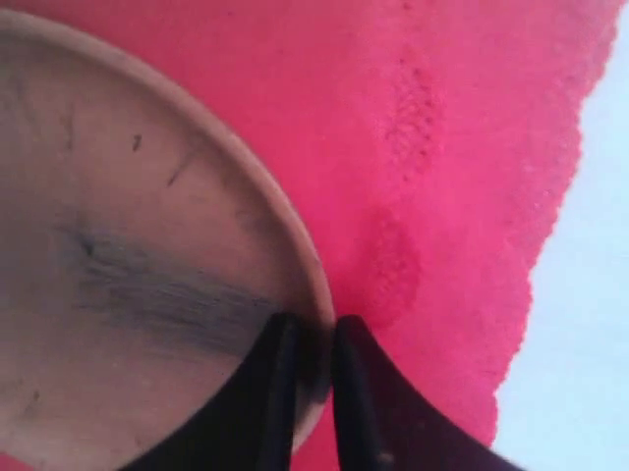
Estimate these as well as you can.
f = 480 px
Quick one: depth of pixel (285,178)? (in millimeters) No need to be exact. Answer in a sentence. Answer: I'd estimate 110 mm.
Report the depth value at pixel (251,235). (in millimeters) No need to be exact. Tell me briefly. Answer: Somewhere near 111 mm.
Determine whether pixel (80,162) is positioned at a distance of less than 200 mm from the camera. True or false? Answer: True.
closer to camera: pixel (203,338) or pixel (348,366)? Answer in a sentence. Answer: It's pixel (348,366).
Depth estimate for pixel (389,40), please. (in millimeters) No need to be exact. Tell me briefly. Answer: Close to 94 mm.
